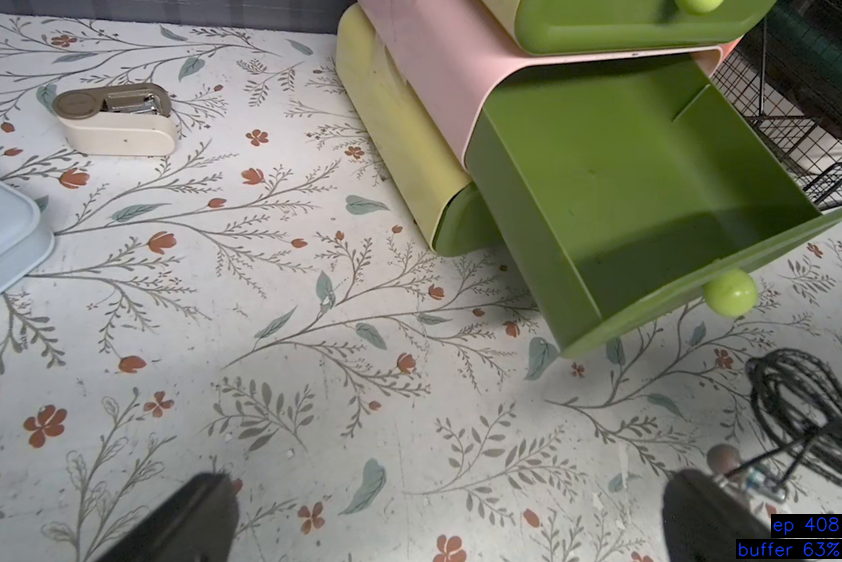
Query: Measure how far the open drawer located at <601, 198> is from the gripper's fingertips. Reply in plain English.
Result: The gap between the jaw tips and the open drawer located at <601, 198> is about 227 millimeters.
